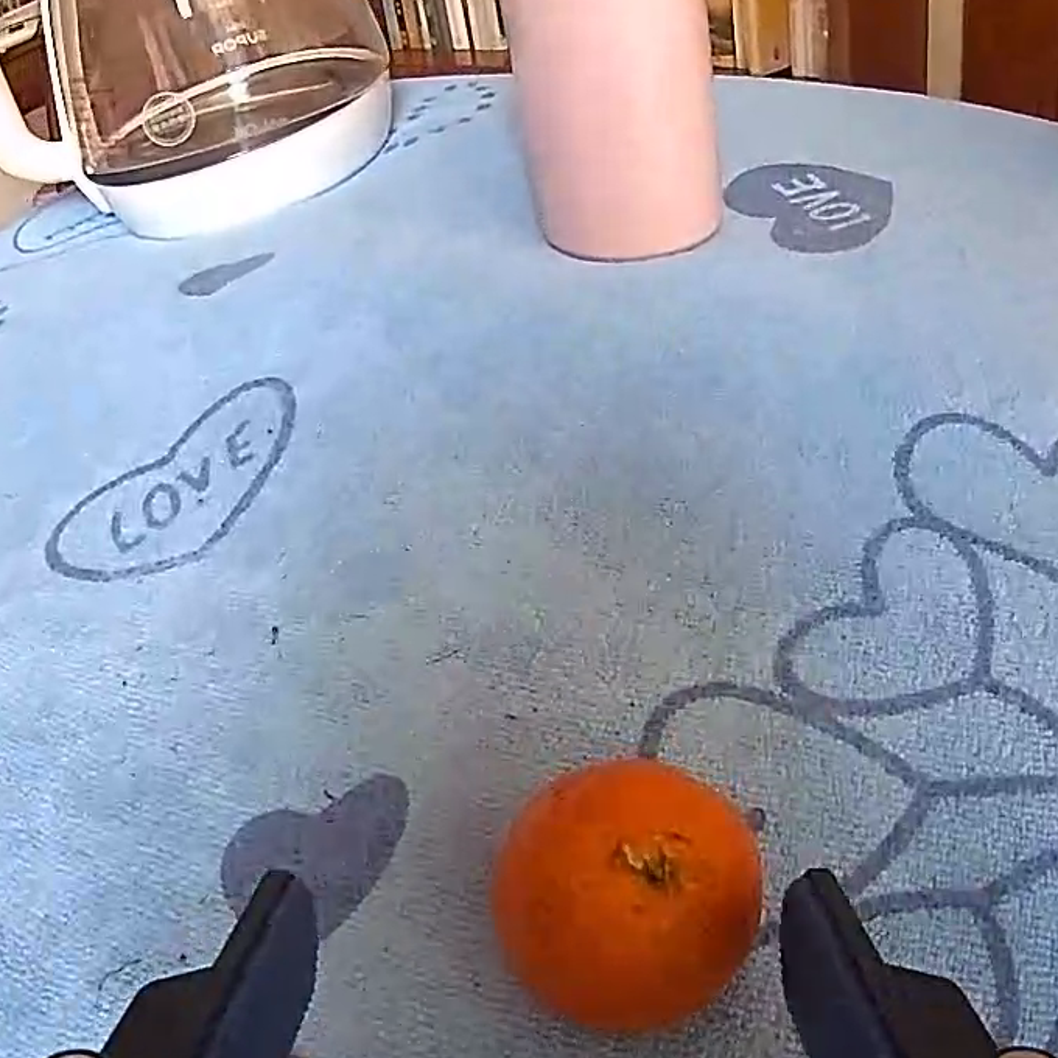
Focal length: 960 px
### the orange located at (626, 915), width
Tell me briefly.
Roughly 3.8 centimeters.

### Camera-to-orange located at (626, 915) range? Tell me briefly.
Somewhere near 12.1 centimeters.

